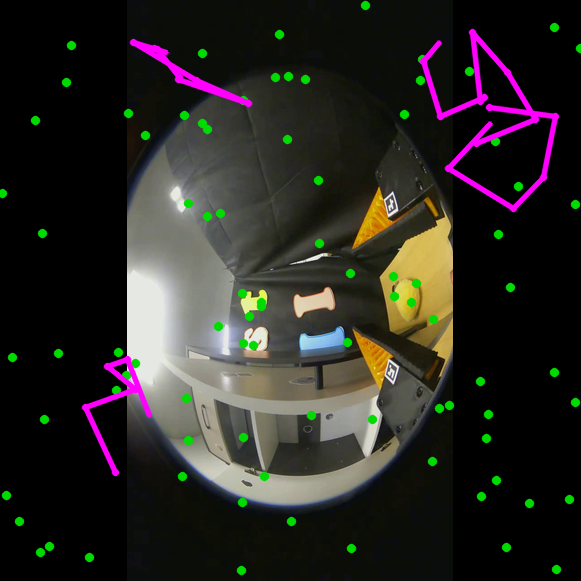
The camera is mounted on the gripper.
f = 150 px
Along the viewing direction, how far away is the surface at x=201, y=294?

154.7 centimeters

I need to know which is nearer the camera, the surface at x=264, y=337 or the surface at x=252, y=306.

the surface at x=264, y=337

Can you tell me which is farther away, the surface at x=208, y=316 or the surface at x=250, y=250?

the surface at x=208, y=316

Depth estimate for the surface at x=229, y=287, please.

137.6 centimeters

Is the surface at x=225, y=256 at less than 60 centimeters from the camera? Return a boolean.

false

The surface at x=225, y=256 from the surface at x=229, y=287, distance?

53.8 centimeters

